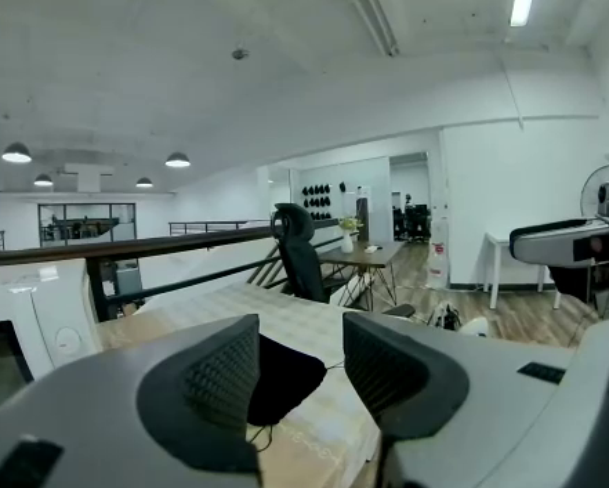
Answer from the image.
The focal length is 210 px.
[INFO] viewer distance to the spot at pixel [421, 65]: 2.03 m.
[INFO] line length the spot at pixel [112, 183] to the spot at pixel [442, 60]: 7.91 m.
[INFO] 3D distance between the spot at pixel [481, 221] and the spot at pixel [223, 47]: 4.19 m.
[INFO] the spot at pixel [442, 60] or the spot at pixel [112, 183] farther away: The spot at pixel [112, 183].
[INFO] closer to viewer the spot at pixel [223, 47] vs the spot at pixel [356, 68]: The spot at pixel [223, 47].
[INFO] the spot at pixel [286, 51] depth: 2.25 m.
